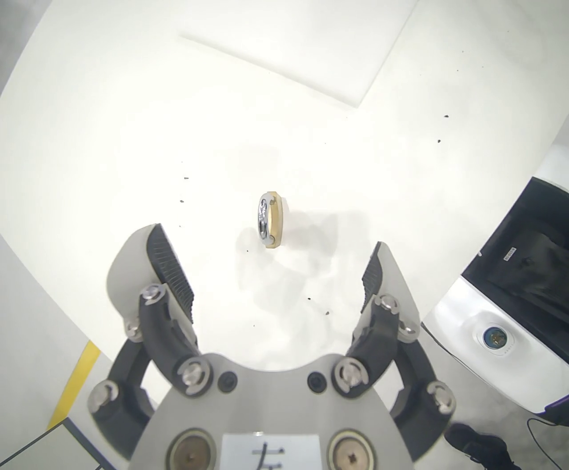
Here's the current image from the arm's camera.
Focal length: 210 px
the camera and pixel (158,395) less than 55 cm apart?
yes

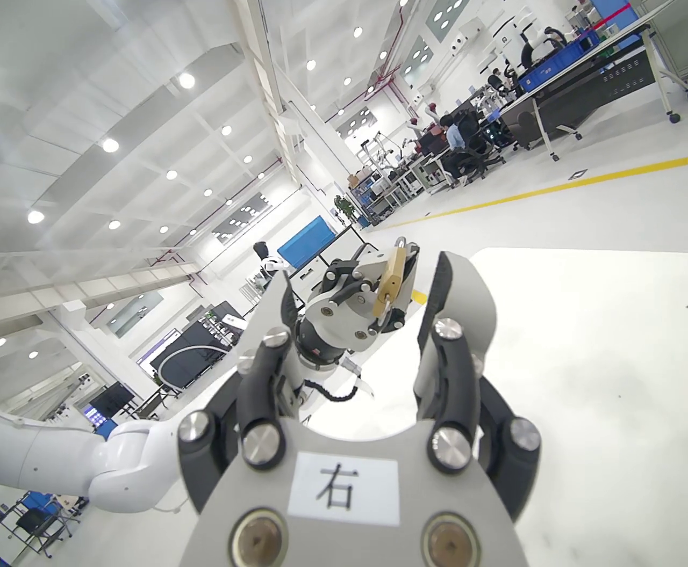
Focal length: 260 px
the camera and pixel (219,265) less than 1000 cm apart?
yes

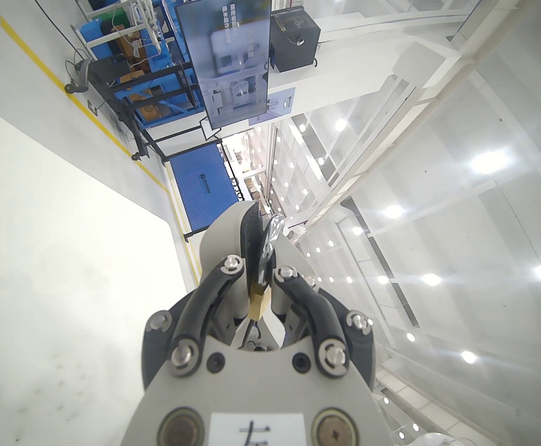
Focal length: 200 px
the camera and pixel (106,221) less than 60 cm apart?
yes

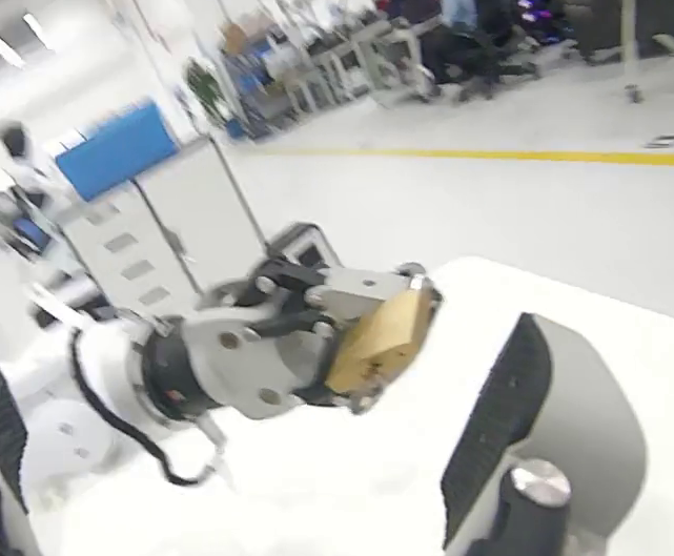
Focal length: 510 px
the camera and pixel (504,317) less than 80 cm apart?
yes

